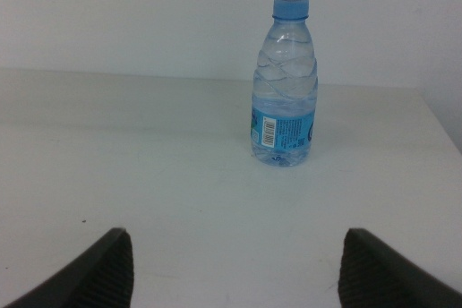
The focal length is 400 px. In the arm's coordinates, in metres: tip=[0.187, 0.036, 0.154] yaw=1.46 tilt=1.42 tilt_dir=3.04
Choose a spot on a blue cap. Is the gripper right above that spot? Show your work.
Blue cap: at (290, 4)
Where the gripper would land: below the picture
Error right in the picture: about 0.053 m
Error up in the picture: about 0.275 m
Picture right, in the arm's axes = (cos(yaw), sin(yaw)) = (cos(1.46), sin(1.46)) = (0.111, 0.994)
Picture up, in the arm's axes = (-sin(yaw), cos(yaw)) = (-0.994, 0.111)
Move = error right * picture right + error up * picture up = 0.053 * (0.111, 0.994) + 0.275 * (-0.994, 0.111) = (-0.267, 0.083) m
New position = tip + move = (0.187, 0.036) + (-0.267, 0.083) = (-0.080, 0.119) m
Distance to move = sqrt((-0.267)^2 + 0.083^2) = 0.280 m
Lined up (within 0.02 m)? 0.280 >= 0.02, so no
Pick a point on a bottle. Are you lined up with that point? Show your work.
Bottle: at (284, 96)
Where the gripper would land: below the picture
Error right in the picture: about 0.053 m
Error up in the picture: about 0.271 m
Picture right, in the arm's axes = (cos(yaw), sin(yaw)) = (cos(1.46), sin(1.46)) = (0.111, 0.994)
Picture up, in the arm's axes = (-sin(yaw), cos(yaw)) = (-0.994, 0.111)
Move = error right * picture right + error up * picture up = 0.053 * (0.111, 0.994) + 0.271 * (-0.994, 0.111) = (-0.263, 0.083) m
New position = tip + move = (0.187, 0.036) + (-0.263, 0.083) = (-0.076, 0.119) m
Distance to move = sqrt((-0.263)^2 + 0.083^2) = 0.276 m
Lined up (within 0.02 m)? 0.276 >= 0.02, so no
